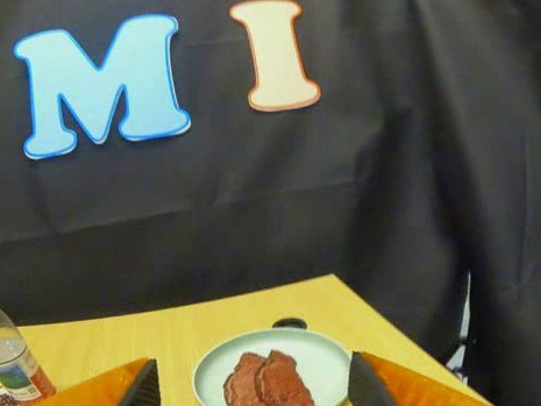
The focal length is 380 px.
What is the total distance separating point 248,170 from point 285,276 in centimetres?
26.6

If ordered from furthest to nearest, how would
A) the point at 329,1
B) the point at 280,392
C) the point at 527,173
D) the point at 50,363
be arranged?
the point at 329,1 > the point at 527,173 > the point at 50,363 > the point at 280,392

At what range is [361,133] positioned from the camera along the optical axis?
776 millimetres

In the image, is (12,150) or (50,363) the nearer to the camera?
(50,363)

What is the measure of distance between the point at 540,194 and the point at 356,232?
0.411 m

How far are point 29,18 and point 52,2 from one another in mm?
64

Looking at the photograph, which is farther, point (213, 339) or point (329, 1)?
point (329, 1)

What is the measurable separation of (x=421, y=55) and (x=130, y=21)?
2.083ft

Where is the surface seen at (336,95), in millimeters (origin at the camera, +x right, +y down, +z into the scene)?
(147, -265, 778)

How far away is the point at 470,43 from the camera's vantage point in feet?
2.114

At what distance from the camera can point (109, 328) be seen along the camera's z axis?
22.46 inches

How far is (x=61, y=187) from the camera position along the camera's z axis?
0.664 metres

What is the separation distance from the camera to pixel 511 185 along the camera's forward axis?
0.617m

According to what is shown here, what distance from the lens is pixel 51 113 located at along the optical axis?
2.098ft

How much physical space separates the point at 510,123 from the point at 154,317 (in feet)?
2.603

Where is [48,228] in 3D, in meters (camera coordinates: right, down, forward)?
(-0.451, 0.059, 0.662)

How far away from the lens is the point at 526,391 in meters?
0.515

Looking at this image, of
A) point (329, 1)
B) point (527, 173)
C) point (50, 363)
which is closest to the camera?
point (50, 363)

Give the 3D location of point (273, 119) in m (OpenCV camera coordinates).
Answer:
(0.008, -0.196, 0.755)

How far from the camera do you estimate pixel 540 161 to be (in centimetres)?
58.1

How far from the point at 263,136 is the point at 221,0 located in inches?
14.49

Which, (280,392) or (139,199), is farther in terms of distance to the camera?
(139,199)

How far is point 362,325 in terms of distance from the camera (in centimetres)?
50.2
